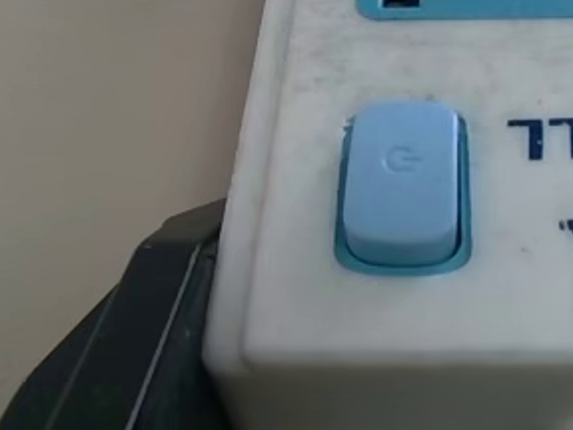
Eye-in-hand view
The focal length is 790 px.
The camera is separated from pixel (194,377) by 7.2 centimeters.
The photo places pixel (100,243) at a depth of 11.7 centimeters.
Judging by eye, pixel (234,333) is 7.2 centimeters from the camera.
In camera coordinates, pixel (214,361) has a depth of 7.2 centimeters.
The segment joining pixel (234,333) and pixel (322,275) has a length of 0.9 centimeters.
